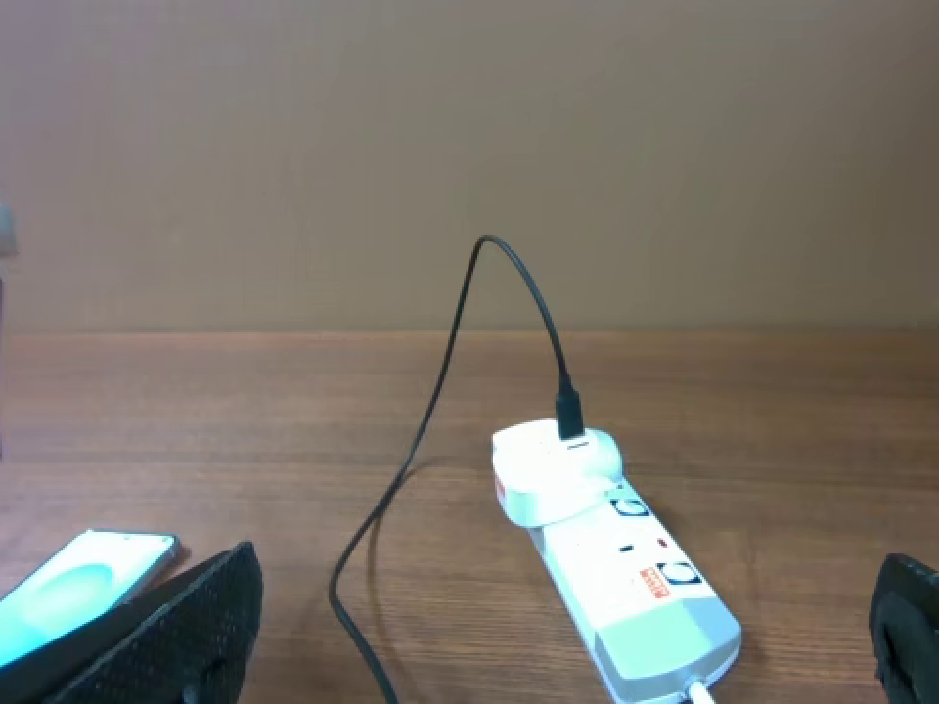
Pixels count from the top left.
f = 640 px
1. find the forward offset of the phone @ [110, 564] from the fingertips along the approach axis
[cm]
19.8 centimeters.
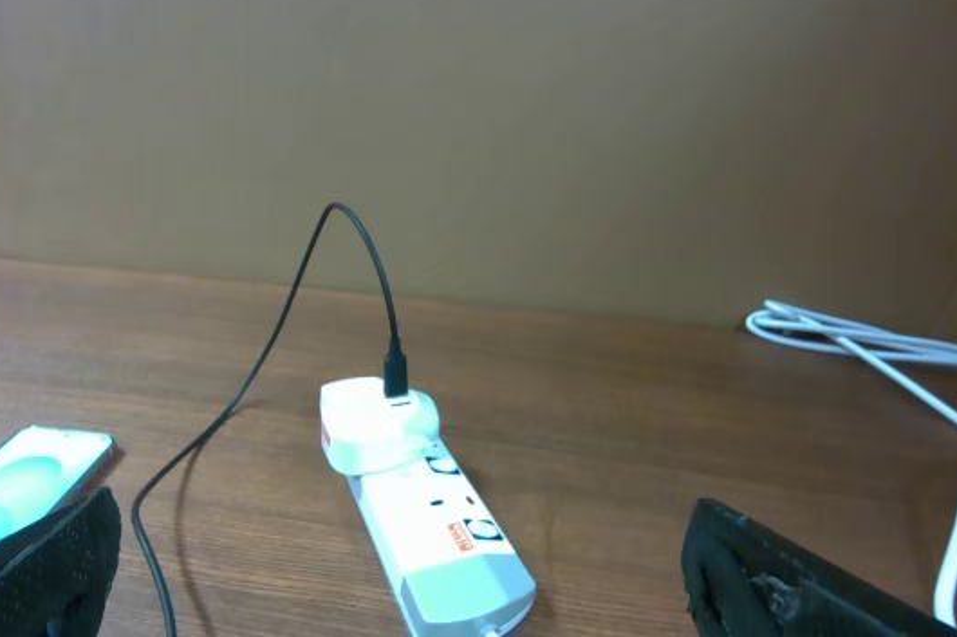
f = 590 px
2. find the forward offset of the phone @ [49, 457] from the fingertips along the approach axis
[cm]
22.1 centimeters.
